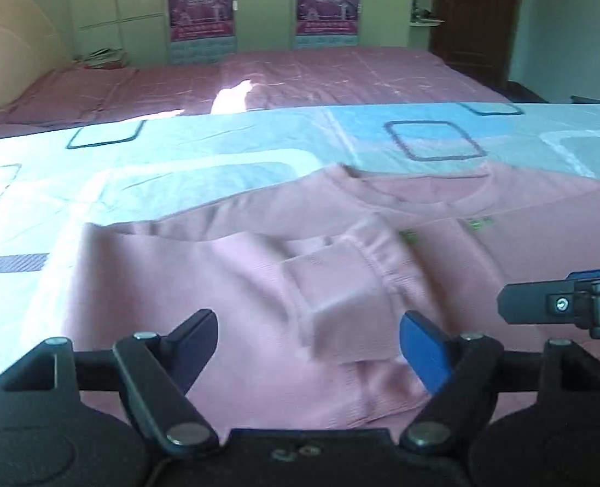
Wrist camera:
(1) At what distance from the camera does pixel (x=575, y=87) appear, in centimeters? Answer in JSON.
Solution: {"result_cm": 233.2}
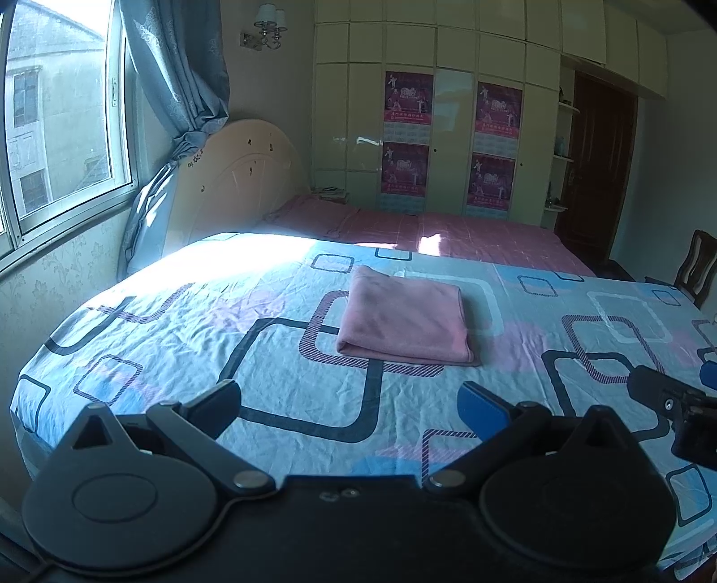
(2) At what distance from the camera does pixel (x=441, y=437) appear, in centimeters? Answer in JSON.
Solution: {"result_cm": 41.7}
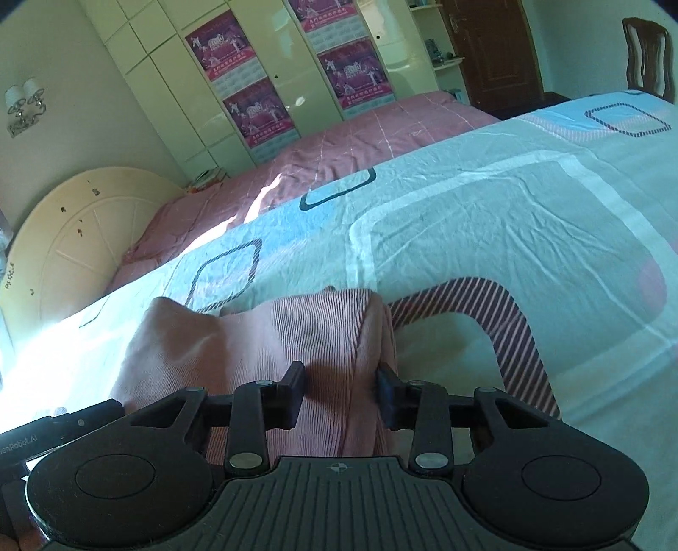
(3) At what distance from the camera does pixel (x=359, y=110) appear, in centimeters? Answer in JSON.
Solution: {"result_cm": 198.1}
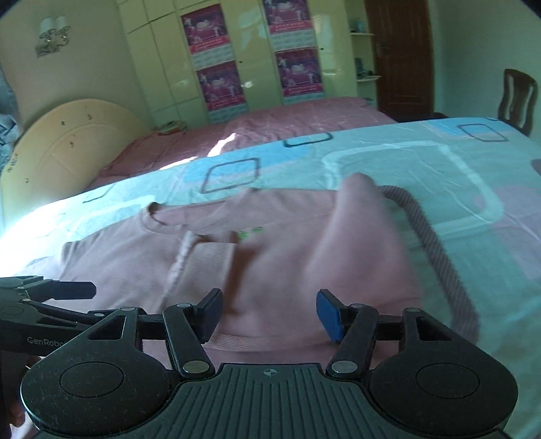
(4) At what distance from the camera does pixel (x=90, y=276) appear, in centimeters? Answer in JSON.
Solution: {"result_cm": 31.1}
